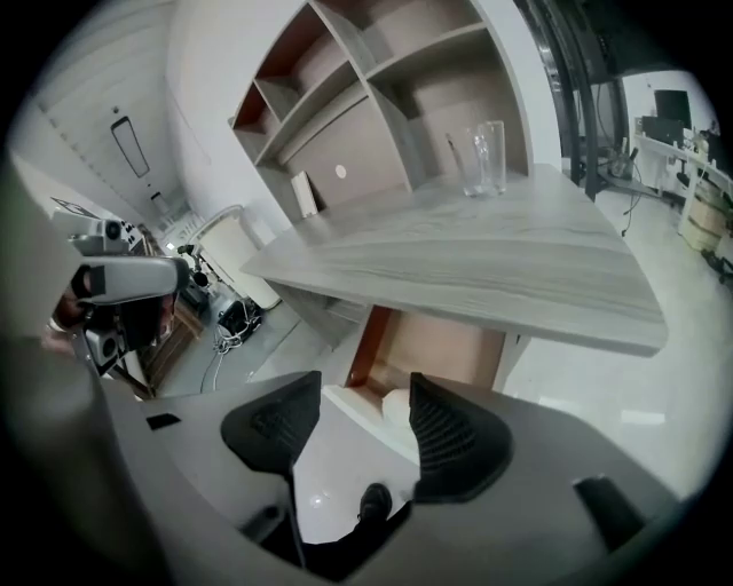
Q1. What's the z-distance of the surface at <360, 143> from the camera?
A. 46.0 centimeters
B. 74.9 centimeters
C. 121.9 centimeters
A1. A

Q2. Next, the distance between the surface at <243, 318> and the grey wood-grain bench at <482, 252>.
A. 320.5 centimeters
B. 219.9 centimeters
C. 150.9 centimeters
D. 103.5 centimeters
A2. C

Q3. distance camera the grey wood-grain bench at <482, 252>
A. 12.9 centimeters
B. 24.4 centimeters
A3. A

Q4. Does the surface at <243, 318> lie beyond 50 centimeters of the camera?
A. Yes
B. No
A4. A

